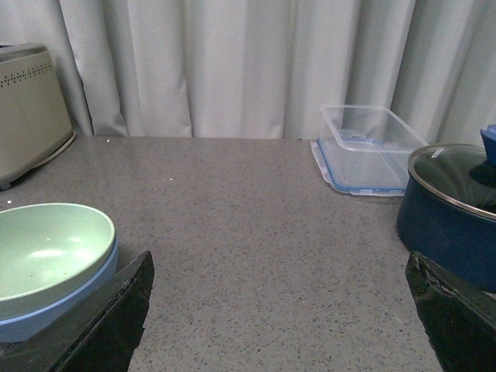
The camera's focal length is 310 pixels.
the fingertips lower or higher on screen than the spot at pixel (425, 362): higher
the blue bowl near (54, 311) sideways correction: left by 153 mm
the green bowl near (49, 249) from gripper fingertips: 318 mm
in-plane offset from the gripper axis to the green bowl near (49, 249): left by 221 mm / down by 149 mm
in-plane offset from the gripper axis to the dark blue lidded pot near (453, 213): right by 190 mm / down by 98 mm
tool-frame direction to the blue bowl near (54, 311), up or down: down
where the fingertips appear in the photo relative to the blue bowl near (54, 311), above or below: above
